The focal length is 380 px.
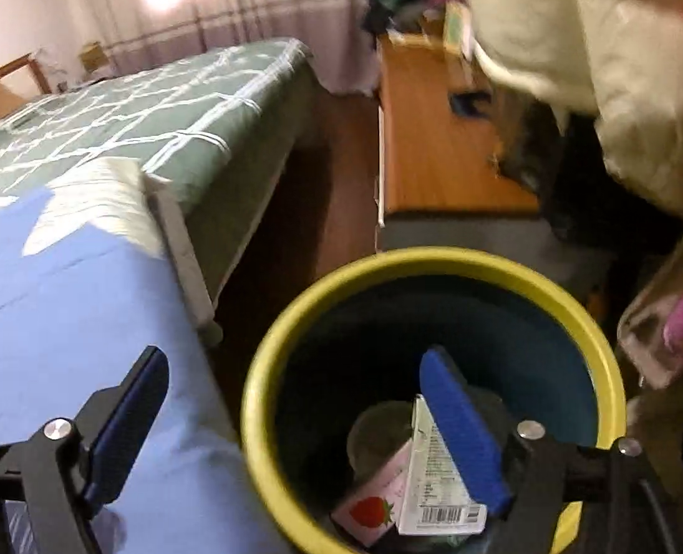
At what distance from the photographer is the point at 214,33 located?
2.353m

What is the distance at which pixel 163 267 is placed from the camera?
24.4 cm

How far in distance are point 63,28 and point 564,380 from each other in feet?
12.365

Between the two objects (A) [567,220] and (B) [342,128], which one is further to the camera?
(B) [342,128]

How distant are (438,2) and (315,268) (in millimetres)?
1385

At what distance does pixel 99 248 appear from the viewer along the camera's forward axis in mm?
237

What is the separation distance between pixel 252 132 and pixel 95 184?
864mm

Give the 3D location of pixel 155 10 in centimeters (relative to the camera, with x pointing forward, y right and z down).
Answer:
(219.7, -140.2, -209.5)

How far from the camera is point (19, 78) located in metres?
1.751

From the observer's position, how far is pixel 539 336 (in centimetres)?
25.3

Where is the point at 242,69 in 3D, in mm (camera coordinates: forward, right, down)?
(1327, -375, -826)

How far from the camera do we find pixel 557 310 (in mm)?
234

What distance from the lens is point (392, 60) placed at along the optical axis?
122.0 cm

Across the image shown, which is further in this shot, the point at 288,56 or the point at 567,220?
the point at 288,56

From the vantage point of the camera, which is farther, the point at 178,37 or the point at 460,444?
the point at 178,37

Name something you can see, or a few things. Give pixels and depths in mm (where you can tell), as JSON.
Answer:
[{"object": "pink strawberry carton", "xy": [376, 502], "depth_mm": 279}, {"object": "white barcoded package", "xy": [429, 480], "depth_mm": 259}, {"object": "wooden desk", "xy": [441, 144], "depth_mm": 678}, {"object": "cream jacket", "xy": [579, 0]}, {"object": "yellow-rimmed bin", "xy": [273, 343], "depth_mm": 229}]

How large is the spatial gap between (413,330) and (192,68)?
71.94 inches

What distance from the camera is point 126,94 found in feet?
4.817
